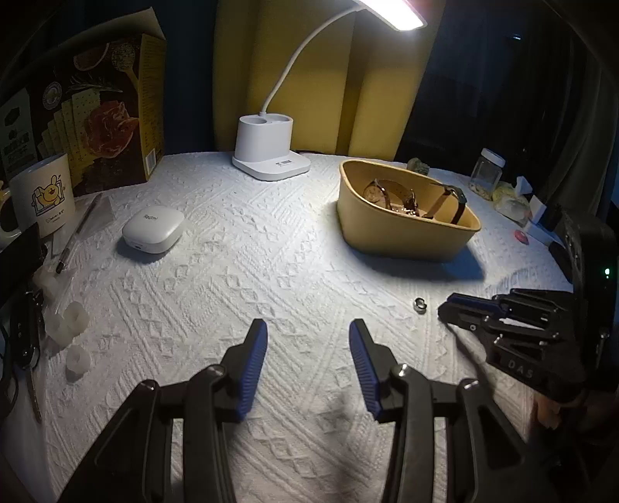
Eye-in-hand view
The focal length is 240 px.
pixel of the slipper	not found
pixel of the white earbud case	x=153, y=228
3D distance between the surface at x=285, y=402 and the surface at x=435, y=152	63.9 centimeters
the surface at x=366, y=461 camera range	10.0 centimeters
